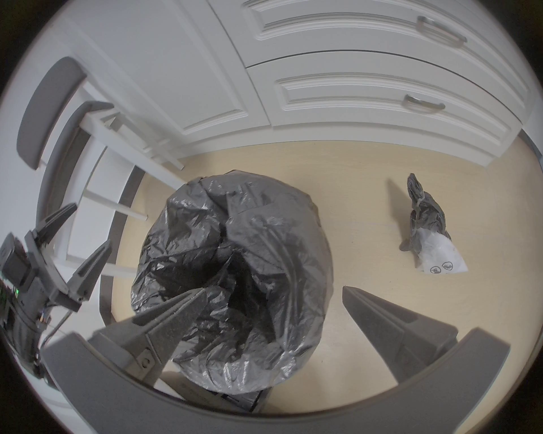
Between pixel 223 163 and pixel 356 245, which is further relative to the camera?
pixel 223 163

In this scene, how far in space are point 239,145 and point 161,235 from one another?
47.3 cm

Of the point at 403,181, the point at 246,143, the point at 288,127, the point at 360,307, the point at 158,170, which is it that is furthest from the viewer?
the point at 246,143

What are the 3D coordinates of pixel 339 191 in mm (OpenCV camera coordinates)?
(175, -67, 354)

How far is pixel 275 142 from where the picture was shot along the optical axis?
1.563 ft

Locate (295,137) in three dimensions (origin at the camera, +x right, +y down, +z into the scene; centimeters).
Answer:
(7.5, -25.6, 42.9)

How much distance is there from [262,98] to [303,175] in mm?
235

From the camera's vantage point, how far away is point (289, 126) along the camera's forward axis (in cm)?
38.9

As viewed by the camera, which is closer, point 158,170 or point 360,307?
point 360,307

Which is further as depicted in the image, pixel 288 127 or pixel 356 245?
pixel 288 127

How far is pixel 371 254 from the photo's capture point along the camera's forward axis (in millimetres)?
284

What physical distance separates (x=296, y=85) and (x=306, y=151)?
0.652 feet

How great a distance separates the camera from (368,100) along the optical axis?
239 millimetres

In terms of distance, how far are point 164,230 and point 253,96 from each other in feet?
1.21

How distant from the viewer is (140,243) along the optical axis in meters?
0.58

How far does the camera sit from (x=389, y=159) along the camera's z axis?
32.9 cm

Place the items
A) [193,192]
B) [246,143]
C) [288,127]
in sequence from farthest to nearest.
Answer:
[246,143]
[288,127]
[193,192]

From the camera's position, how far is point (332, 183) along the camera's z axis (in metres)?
0.37

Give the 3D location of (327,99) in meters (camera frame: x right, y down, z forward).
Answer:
(0.131, -0.279, 0.275)

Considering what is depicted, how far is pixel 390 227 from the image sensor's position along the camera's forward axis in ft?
0.94

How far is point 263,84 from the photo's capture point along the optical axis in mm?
269

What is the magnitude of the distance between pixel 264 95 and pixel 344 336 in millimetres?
586
